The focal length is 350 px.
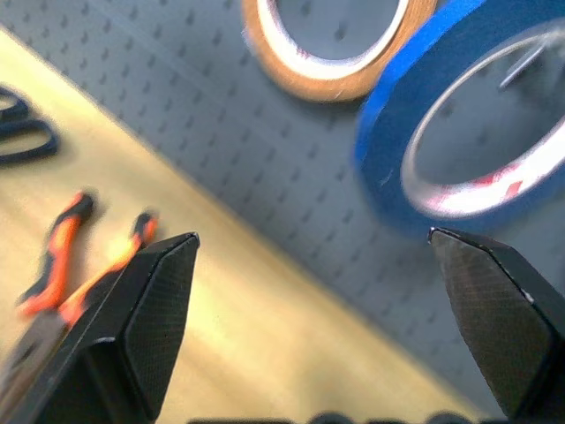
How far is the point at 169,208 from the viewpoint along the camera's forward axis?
0.944 ft

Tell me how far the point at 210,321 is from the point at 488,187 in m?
0.19

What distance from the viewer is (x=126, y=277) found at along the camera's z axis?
73 mm

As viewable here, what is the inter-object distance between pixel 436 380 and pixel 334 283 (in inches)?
4.53

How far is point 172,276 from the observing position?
0.08 meters

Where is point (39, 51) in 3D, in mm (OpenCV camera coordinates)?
(-228, -152, 327)

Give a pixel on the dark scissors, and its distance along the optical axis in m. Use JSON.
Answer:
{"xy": [25, 140], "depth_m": 0.274}

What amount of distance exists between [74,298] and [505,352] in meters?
0.22

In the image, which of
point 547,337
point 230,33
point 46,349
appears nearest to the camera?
point 547,337

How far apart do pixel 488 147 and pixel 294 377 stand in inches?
7.42

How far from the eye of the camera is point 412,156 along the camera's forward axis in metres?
0.15

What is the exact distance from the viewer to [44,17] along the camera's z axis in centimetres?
30.1

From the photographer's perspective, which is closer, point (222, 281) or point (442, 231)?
point (442, 231)

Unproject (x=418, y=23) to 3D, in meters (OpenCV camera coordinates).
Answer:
(0.066, -0.089, 0.164)

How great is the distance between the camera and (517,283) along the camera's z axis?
0.07 meters

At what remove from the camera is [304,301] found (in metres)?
0.28

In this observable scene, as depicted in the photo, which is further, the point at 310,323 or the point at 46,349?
the point at 310,323

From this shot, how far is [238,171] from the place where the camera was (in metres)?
0.28
